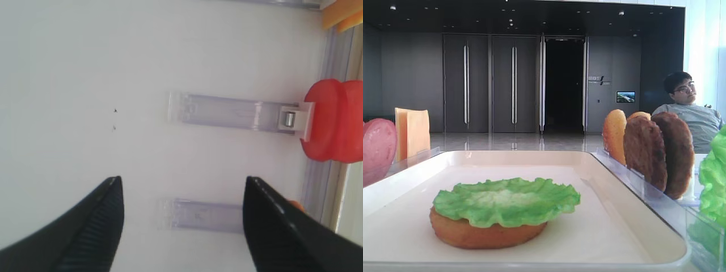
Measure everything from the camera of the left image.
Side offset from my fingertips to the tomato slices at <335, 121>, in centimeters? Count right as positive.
+13.1

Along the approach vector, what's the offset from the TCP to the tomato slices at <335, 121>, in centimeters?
11.9

